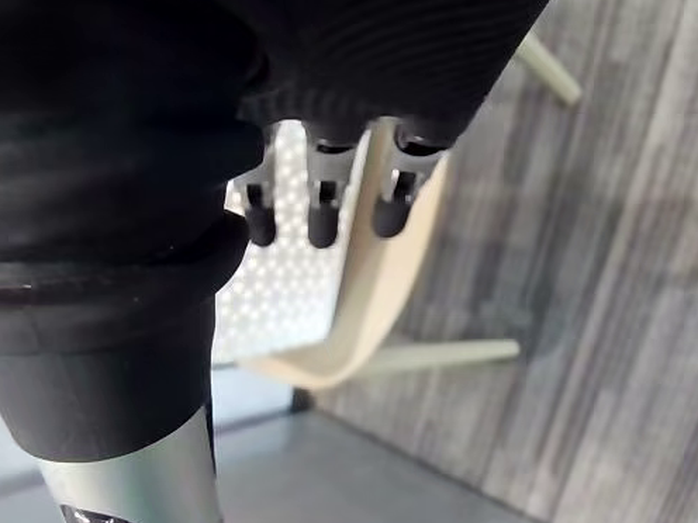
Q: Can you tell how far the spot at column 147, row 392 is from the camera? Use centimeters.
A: I'd say 5.8 centimeters.
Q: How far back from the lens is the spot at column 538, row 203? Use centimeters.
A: 69.3 centimeters or so.
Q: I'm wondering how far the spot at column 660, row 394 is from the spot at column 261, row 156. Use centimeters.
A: Close to 69.9 centimeters.
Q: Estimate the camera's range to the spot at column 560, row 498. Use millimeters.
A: Roughly 658 millimeters from the viewpoint.
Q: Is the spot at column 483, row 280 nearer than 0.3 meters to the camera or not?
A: No
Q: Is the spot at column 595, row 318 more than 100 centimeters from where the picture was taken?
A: No
